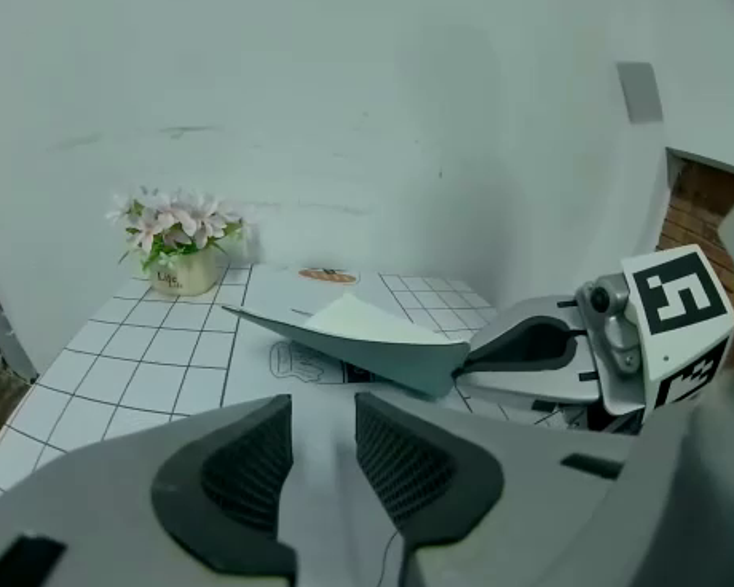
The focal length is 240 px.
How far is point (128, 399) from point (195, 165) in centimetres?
45.0

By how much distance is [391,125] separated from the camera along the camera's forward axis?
1.484ft

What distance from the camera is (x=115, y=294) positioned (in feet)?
0.949

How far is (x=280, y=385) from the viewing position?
0.870 ft

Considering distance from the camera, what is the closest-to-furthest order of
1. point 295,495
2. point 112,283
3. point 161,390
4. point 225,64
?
point 295,495, point 161,390, point 225,64, point 112,283

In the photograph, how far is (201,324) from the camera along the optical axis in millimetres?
307

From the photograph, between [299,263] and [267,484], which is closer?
[267,484]

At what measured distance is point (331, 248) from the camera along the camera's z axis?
0.549 metres

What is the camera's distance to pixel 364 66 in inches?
14.77

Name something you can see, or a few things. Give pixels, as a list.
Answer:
- book (358, 332)

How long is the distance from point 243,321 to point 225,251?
23.7cm

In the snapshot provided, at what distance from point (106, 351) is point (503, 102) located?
92.9cm

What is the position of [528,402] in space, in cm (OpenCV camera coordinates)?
(11.5, 7.6, 15.2)

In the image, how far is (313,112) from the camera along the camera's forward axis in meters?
0.399

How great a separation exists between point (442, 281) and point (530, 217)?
0.349 metres

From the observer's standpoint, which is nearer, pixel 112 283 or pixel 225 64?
pixel 225 64

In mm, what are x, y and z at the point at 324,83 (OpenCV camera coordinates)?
(-66, -415, 375)

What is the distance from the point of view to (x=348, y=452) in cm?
22.2
